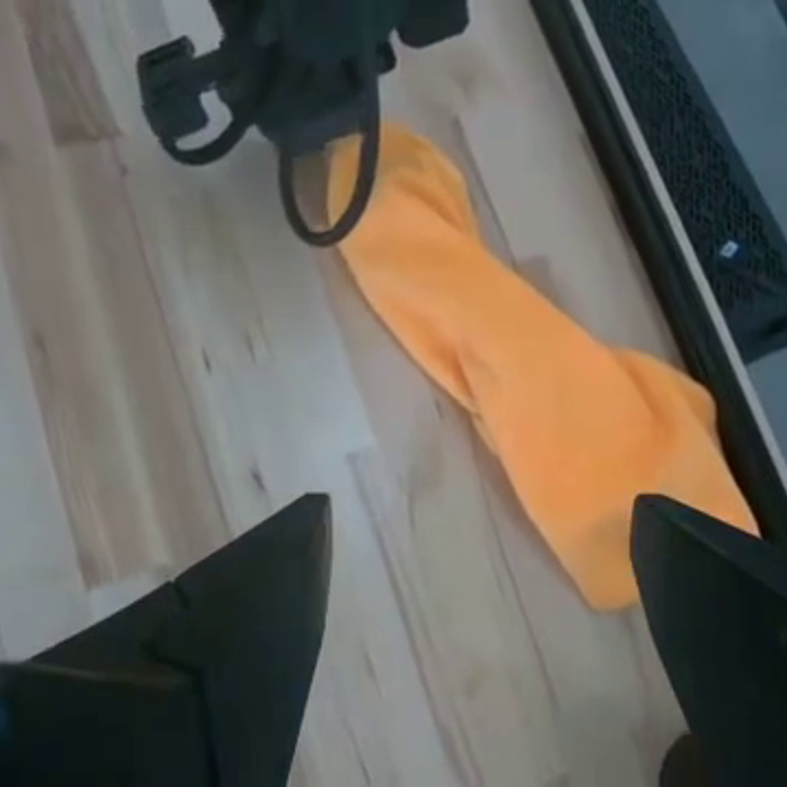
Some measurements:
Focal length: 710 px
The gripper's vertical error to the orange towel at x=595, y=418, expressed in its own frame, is 104 mm down.
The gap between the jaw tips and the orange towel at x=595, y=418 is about 327 mm.
